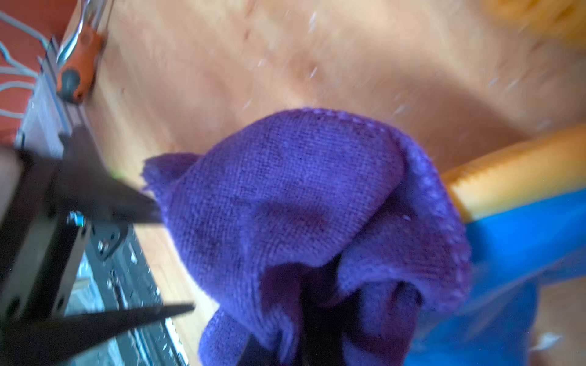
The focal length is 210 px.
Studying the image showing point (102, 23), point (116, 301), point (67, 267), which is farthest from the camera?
point (102, 23)

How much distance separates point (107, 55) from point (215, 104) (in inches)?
9.68

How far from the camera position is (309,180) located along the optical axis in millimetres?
62

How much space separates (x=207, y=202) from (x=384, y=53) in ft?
0.520

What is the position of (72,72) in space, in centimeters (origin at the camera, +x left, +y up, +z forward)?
(32.3, 15.1, 30.5)

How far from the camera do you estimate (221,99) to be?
8.41 inches

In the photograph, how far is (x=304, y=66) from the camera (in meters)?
0.175

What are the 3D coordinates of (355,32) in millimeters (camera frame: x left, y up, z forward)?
(-52, 107, 158)

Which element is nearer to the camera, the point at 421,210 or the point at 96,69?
the point at 421,210

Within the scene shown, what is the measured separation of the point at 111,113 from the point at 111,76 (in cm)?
5.3

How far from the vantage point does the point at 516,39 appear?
12.0cm

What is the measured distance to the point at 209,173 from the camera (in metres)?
0.064

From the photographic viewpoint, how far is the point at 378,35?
151 millimetres

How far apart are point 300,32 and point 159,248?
0.881 feet

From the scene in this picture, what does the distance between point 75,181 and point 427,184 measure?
0.537ft

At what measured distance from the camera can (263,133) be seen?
0.064 meters

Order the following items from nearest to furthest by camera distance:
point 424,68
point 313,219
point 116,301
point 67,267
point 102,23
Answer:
point 313,219, point 67,267, point 424,68, point 116,301, point 102,23

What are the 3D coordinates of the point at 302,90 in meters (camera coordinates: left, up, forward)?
(-0.012, 0.072, 0.175)

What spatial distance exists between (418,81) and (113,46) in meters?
0.411

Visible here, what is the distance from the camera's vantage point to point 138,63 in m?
0.280

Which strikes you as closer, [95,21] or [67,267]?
[67,267]

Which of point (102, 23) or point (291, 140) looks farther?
point (102, 23)

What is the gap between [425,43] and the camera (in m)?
0.138
